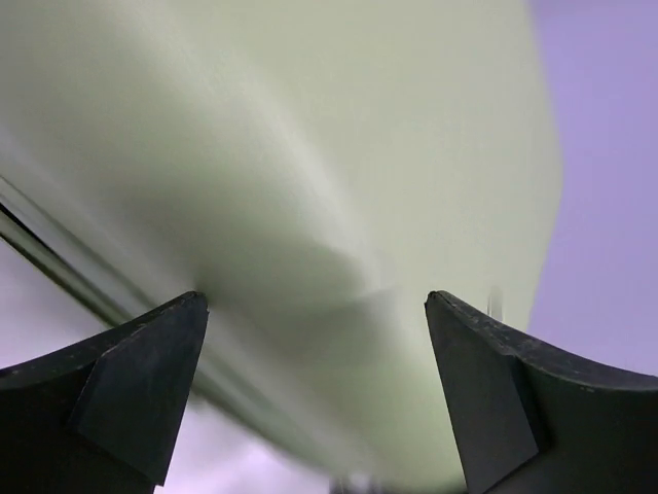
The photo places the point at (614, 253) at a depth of 67.1 cm.
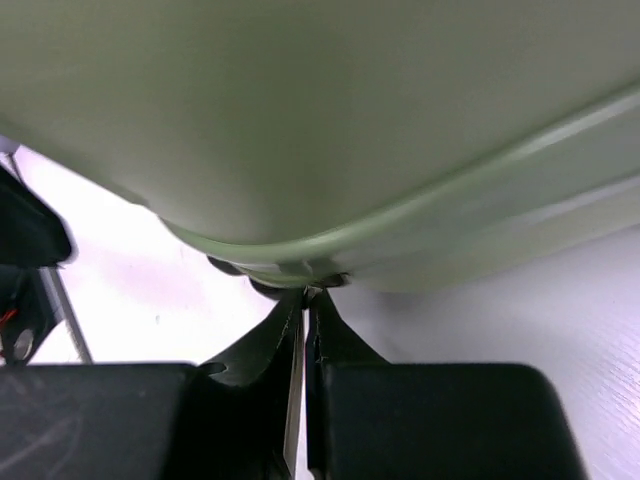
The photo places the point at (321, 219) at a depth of 9.6 cm.
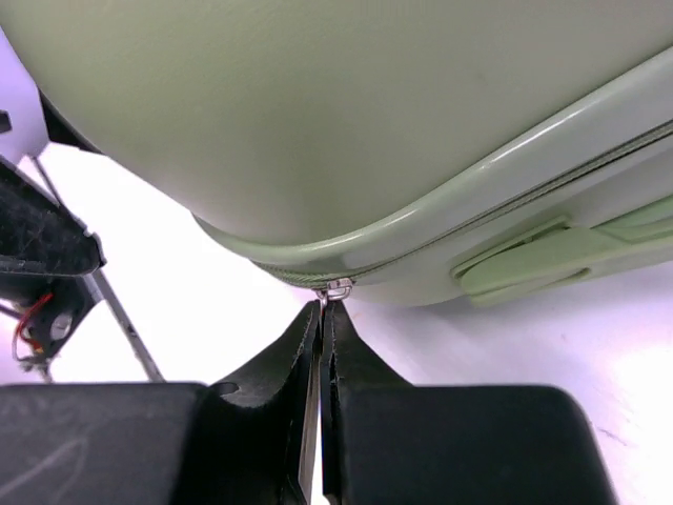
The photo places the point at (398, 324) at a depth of 24.6 cm.
